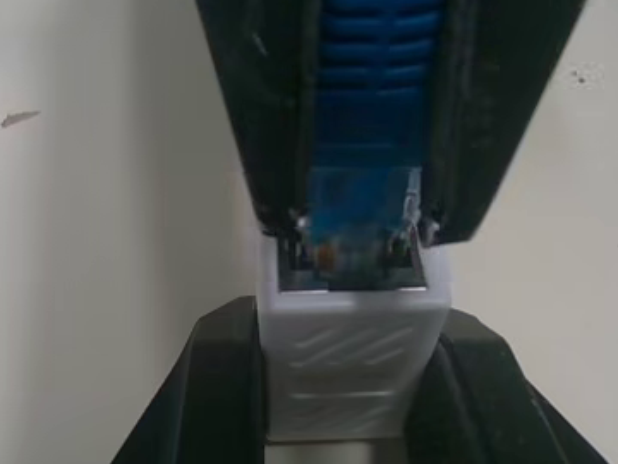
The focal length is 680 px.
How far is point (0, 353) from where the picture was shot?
101 mm

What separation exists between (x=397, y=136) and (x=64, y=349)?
66 millimetres

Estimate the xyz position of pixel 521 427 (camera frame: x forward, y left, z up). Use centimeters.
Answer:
(6.8, -2.1, -1.9)

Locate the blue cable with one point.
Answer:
(375, 16)

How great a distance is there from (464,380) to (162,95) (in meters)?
0.084

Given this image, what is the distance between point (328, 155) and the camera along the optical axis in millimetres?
63

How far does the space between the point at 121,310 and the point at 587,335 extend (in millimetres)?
73

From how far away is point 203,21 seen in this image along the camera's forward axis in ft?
0.176

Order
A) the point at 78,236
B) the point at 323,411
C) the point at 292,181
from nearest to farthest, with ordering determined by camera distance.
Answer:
the point at 292,181 < the point at 323,411 < the point at 78,236

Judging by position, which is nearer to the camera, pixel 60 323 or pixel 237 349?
pixel 237 349

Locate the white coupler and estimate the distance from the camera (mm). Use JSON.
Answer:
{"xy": [354, 375], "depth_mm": 80}

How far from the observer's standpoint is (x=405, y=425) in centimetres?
8.7

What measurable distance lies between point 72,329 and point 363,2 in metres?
0.073

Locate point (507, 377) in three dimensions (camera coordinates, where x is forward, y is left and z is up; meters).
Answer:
(0.074, -0.021, -0.016)

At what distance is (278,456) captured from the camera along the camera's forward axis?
0.093 m

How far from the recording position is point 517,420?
0.068 metres

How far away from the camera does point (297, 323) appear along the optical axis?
0.239 ft

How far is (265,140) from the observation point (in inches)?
2.39

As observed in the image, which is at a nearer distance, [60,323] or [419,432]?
[419,432]
